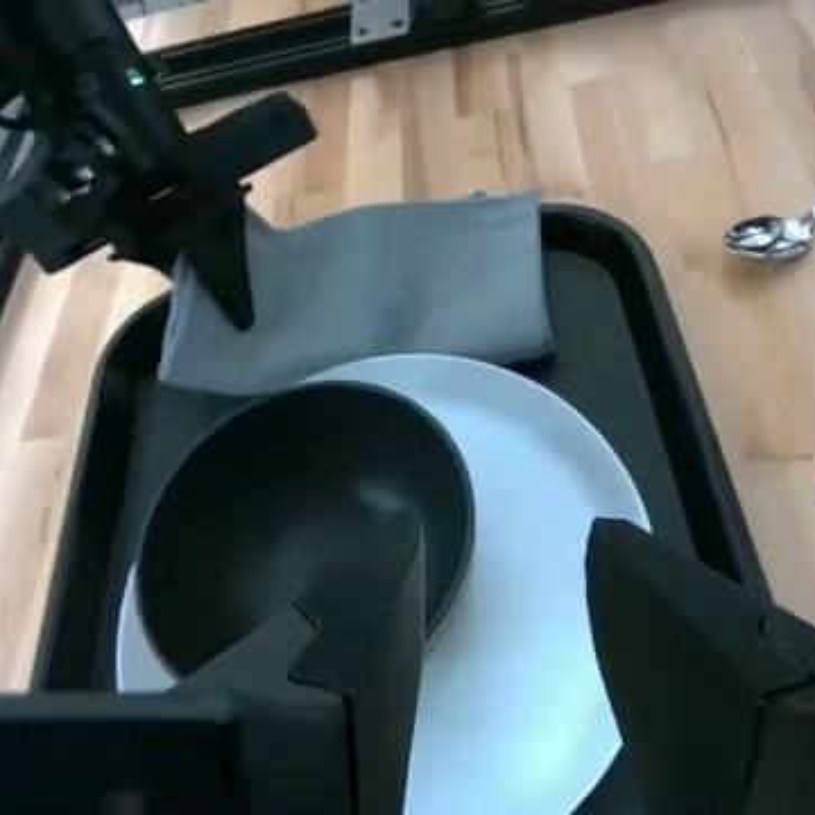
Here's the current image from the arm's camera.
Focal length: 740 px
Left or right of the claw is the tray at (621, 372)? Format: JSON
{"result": "right"}
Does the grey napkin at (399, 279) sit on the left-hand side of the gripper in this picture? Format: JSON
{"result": true}
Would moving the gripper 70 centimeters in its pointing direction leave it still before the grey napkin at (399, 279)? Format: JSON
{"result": false}
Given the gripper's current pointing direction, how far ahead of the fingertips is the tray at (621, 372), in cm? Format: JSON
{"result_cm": 29.7}
